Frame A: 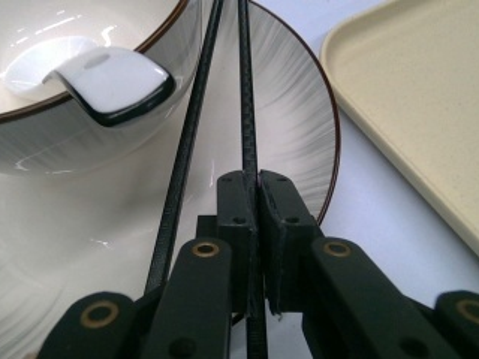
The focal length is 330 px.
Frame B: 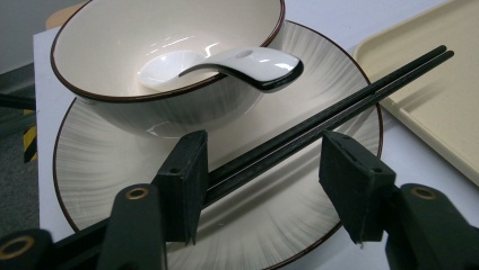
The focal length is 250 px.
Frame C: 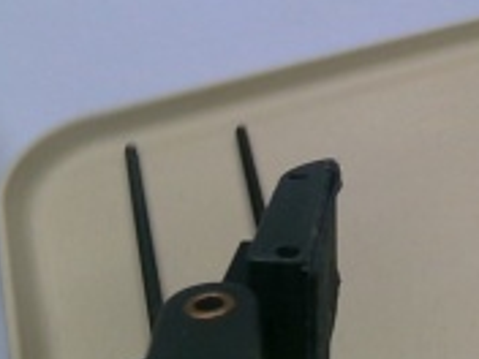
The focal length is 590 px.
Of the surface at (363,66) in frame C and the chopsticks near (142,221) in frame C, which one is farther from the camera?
the surface at (363,66) in frame C

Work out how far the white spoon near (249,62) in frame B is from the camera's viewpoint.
about 7.8 centimeters

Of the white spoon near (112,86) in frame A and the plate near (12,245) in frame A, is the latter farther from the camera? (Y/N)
Y

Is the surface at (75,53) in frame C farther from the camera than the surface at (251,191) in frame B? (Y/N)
Y

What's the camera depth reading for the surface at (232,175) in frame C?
about 22.5 centimeters

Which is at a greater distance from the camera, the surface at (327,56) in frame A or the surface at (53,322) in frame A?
the surface at (327,56) in frame A

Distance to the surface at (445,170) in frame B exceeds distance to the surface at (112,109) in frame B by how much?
about 4.1 centimeters

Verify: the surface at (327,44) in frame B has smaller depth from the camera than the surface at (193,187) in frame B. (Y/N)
N

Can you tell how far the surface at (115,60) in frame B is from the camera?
about 14.5 centimeters

